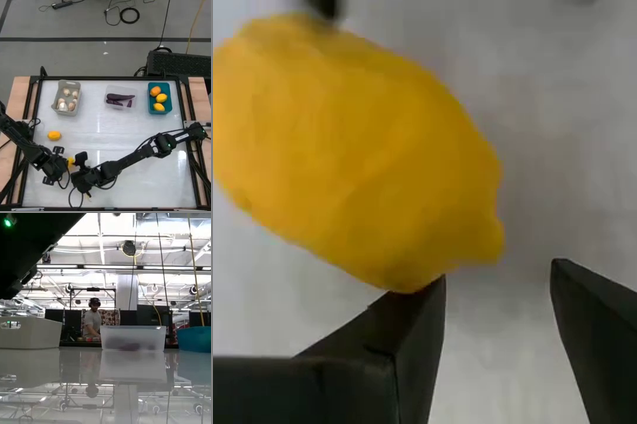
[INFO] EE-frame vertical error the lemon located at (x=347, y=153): Up: 0.042 m.
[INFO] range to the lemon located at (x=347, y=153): 0.069 m.
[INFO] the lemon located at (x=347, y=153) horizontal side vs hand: Left.
